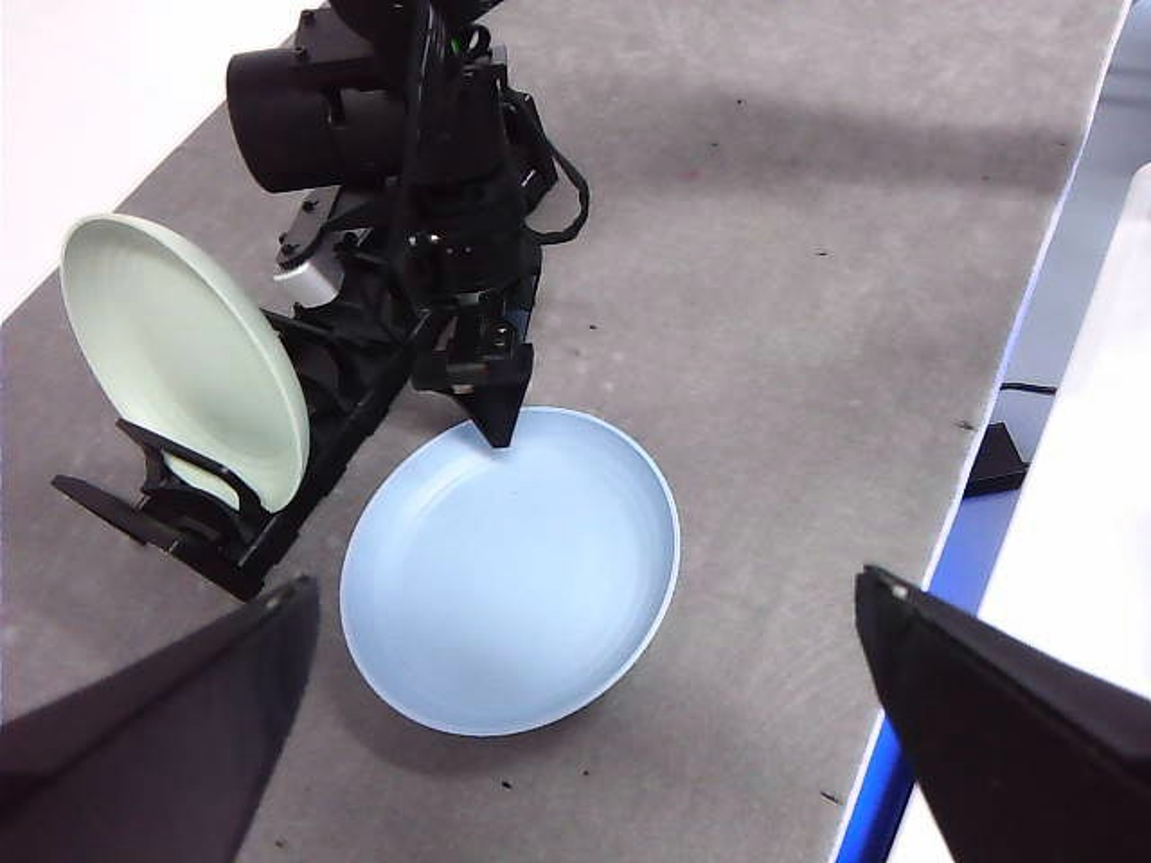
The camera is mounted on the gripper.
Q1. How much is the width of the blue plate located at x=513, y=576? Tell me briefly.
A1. Probably around 20.0 centimeters.

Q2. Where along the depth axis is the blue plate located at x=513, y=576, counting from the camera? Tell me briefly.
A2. Roughly 48.1 centimeters from the viewpoint.

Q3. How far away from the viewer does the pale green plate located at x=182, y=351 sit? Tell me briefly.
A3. The pale green plate located at x=182, y=351 sits about 51.8 centimeters away.

